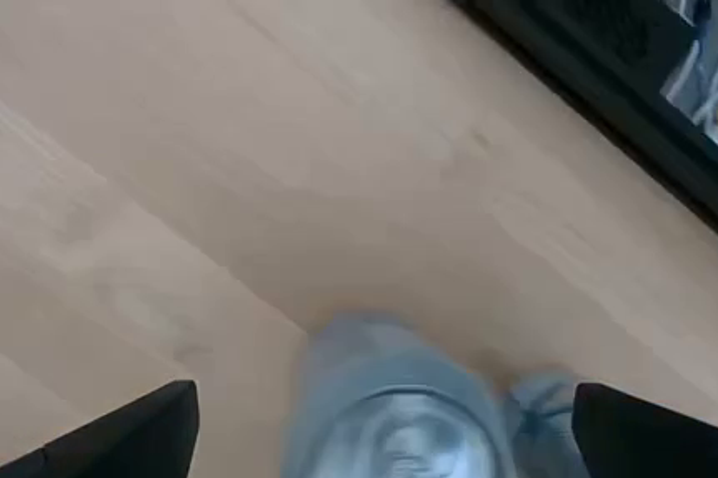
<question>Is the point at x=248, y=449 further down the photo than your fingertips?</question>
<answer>yes</answer>
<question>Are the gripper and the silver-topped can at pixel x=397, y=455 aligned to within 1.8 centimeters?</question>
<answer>no</answer>
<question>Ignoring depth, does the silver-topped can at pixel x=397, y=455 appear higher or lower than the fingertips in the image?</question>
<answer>lower</answer>
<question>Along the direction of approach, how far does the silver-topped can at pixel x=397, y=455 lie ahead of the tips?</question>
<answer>0.019 meters</answer>
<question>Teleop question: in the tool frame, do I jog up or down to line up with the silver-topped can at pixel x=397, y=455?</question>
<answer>down</answer>
